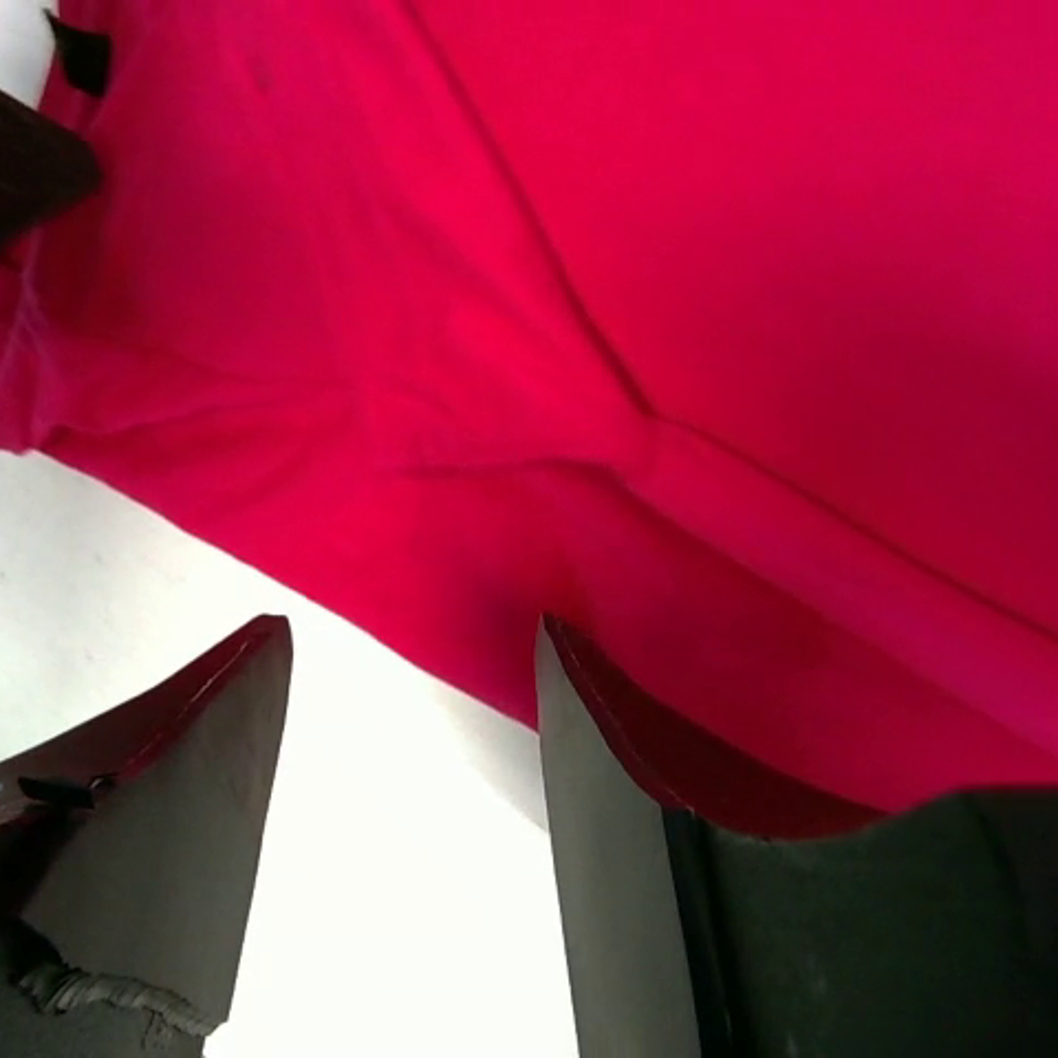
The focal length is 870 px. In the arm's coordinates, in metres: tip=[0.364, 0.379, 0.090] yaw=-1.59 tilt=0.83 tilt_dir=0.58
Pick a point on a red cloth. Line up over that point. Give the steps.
Red cloth: pixel (715, 331)
Going straight down, the gripper lands at: (562, 561)
Offset right in the picture ≈ 0.031 m
Offset up in the picture ≈ 0.053 m
Picture right, in the arm's axes = (cos(yaw), sin(yaw)) = (cos(-1.59), sin(-1.59)) = (-0.019, -1.000)
Picture up, in the arm's axes = (-sin(yaw), cos(yaw)) = (1.000, -0.019)
Move = offset right * picture right + offset up * picture up = 0.031 * (-0.019, -1.000) + 0.053 * (1.000, -0.019) = (0.052, -0.032) m
New position = tip + move = (0.364, 0.379) + (0.052, -0.032) = (0.416, 0.347) m
Distance to move = sqrt(0.052^2 + (-0.032)^2) = 0.061 m
Lined up already (within 0.02 m)? 0.061 >= 0.02, so no
